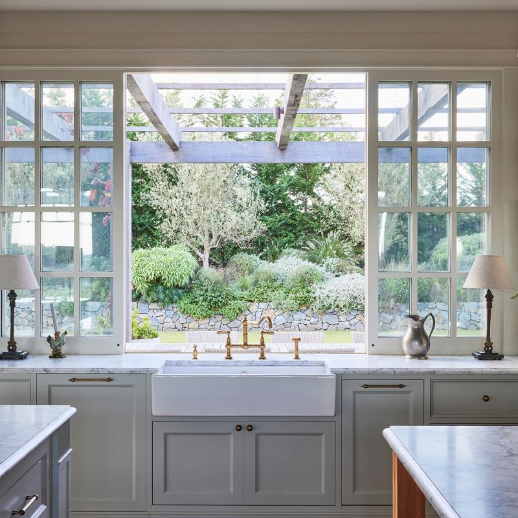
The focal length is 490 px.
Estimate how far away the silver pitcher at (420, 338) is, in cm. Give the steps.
Endpoints: (430, 312), (424, 359)
Actual size ≈ 26.7 cm
Apparent size = √((430 - 424)² + (359 - 312)²) = 47 px
Depth = focal length × actual size / apparent size = 490 × 26.7 / 47 = 278.4 cm
